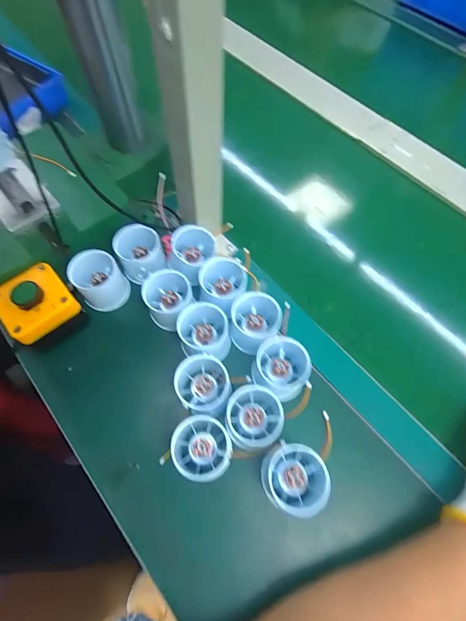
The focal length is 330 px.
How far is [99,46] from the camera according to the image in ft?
1.073

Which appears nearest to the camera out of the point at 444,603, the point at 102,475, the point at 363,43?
the point at 444,603

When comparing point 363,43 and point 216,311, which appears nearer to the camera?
point 216,311

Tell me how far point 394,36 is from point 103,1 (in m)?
0.775

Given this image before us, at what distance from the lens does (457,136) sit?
0.852m

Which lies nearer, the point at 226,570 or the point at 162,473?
the point at 226,570

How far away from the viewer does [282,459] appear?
31.6 cm

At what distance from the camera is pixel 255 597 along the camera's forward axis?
0.956 ft

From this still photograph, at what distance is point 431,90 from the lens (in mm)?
808

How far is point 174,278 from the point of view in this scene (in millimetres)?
387

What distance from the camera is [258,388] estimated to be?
12.17 inches

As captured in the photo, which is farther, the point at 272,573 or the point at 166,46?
the point at 272,573

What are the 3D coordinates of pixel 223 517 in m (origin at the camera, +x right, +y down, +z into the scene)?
(-0.010, 0.207, 0.330)

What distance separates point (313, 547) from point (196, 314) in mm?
253

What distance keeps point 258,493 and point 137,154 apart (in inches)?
16.45

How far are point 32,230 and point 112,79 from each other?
0.610 feet

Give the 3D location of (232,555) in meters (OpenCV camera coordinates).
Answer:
(0.000, 0.232, 0.313)

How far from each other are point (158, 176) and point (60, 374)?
255 mm

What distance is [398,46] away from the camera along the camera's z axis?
0.779 meters

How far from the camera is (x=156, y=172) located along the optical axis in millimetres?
403

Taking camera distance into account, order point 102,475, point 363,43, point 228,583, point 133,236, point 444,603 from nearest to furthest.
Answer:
point 444,603 < point 228,583 < point 102,475 < point 133,236 < point 363,43

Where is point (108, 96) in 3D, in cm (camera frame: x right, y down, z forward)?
(-14.2, -24.4, 37.5)

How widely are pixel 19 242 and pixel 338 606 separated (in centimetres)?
44.9
